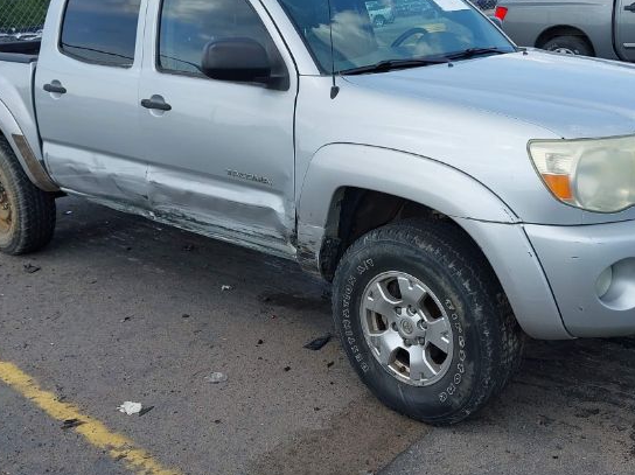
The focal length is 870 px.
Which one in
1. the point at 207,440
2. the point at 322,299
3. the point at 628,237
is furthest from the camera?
the point at 322,299

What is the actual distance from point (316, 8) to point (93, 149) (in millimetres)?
1647

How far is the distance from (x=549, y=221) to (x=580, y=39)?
8.67 metres

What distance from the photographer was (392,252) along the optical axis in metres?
3.39

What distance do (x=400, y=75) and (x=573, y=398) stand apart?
157cm

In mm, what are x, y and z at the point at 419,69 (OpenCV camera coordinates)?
(460, -757, 3873)

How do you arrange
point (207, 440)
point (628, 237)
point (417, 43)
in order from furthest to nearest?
point (417, 43)
point (207, 440)
point (628, 237)

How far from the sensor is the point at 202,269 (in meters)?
5.61

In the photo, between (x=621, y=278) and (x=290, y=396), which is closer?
(x=621, y=278)

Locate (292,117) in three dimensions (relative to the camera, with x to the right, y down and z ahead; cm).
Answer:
(-11, -52, 379)

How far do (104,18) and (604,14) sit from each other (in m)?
7.63

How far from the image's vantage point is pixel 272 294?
5.14 m

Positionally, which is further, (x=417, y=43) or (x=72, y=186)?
(x=72, y=186)

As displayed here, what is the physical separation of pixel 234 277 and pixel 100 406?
1.65 metres

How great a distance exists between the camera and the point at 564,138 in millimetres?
3044

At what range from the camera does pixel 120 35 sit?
15.7 feet

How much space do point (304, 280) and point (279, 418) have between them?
1.71 m

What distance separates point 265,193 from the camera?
4.01 m

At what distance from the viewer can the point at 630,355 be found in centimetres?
402

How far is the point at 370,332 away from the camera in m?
3.63

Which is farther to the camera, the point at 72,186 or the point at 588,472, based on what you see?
the point at 72,186

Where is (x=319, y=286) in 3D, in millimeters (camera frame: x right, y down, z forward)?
(12, 292, 5217)

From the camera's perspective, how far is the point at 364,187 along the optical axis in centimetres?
348
